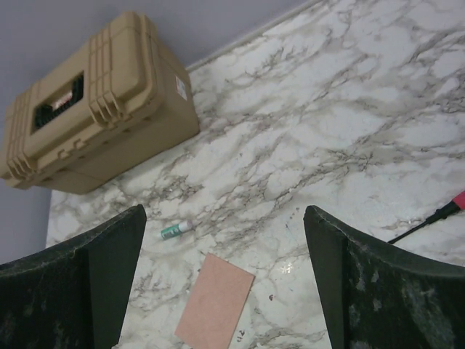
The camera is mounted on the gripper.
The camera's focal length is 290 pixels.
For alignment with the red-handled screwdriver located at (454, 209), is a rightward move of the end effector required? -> yes
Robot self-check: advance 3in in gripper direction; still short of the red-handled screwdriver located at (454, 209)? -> yes
